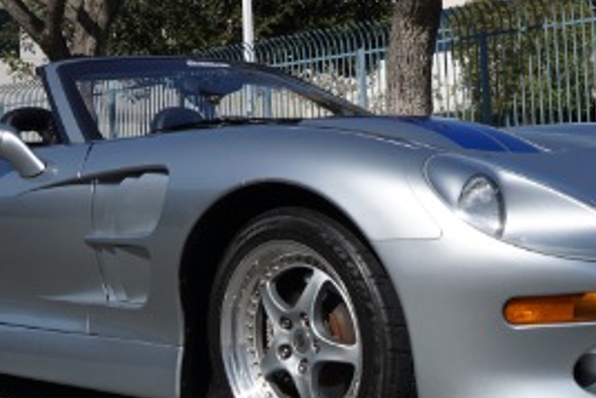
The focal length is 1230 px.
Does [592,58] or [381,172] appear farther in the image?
[592,58]

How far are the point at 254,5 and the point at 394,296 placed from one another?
21236 mm

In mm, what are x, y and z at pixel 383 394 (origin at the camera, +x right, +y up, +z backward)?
(234, -534, -3374)

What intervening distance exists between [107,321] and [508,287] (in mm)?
1520

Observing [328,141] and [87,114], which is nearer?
[328,141]

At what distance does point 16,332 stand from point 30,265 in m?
0.26

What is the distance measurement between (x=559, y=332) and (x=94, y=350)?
168 centimetres

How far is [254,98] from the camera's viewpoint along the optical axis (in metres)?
5.12

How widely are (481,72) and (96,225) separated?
10489mm

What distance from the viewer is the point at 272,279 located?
376cm

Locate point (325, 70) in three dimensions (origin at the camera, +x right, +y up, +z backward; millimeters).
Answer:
(351, 1621, -15482)

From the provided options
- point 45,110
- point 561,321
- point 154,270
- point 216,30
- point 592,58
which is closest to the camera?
point 561,321

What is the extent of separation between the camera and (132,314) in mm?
4060

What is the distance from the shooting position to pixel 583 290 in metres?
3.18

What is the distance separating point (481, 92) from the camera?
559 inches

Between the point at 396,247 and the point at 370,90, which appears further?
the point at 370,90

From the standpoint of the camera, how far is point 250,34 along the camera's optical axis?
18548 millimetres

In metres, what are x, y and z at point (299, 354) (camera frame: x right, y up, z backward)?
(0.00, -0.46, -3.70)

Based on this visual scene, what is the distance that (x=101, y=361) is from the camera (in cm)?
415

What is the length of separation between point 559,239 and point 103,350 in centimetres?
166

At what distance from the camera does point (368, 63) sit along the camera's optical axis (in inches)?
590

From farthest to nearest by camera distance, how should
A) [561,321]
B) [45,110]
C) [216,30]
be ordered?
[216,30], [45,110], [561,321]

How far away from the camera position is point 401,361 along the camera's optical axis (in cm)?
336
